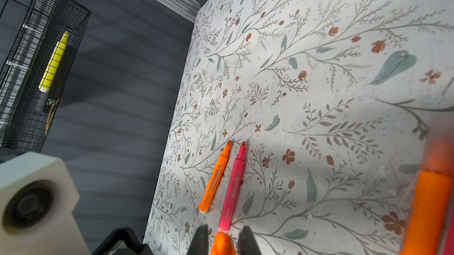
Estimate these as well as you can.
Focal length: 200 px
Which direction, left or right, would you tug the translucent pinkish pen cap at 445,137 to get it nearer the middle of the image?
Left.
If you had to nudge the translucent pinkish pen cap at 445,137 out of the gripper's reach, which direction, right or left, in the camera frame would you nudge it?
Right.
